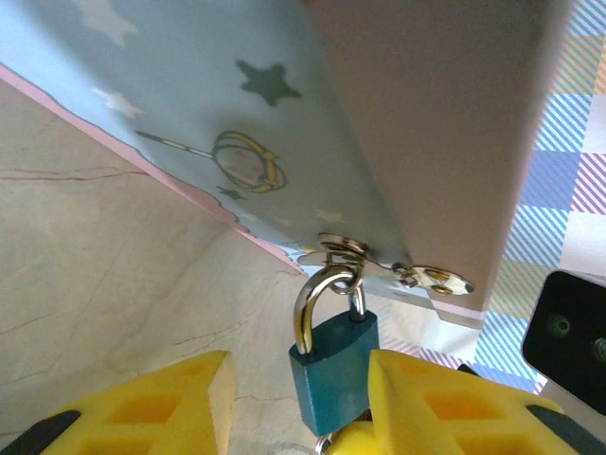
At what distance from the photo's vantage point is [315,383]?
90 mm

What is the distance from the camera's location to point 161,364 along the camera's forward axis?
0.329 feet

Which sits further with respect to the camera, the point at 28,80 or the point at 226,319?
the point at 226,319

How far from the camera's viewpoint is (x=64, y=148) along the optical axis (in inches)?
2.72

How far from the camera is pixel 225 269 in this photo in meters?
0.118

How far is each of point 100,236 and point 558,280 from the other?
0.162 m

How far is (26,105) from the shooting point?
0.063 m

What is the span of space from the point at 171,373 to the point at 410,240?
0.185 feet

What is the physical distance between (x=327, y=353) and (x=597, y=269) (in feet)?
2.035

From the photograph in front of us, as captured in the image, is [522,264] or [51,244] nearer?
[51,244]

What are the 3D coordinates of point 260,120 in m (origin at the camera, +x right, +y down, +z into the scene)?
(-0.005, -0.015, 0.051)

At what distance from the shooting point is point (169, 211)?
3.71 inches

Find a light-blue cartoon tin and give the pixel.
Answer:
(190, 95)

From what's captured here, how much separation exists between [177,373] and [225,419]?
0.018 m

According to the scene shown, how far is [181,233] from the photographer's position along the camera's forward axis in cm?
9.9

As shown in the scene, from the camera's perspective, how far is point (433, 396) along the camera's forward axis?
6.9 centimetres

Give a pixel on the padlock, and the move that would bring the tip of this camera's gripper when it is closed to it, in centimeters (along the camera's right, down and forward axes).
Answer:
(333,364), offset (0.8, -0.2, -0.1)

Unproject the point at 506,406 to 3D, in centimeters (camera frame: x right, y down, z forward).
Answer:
(3.6, 3.0, 6.3)

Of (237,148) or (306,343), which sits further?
(306,343)
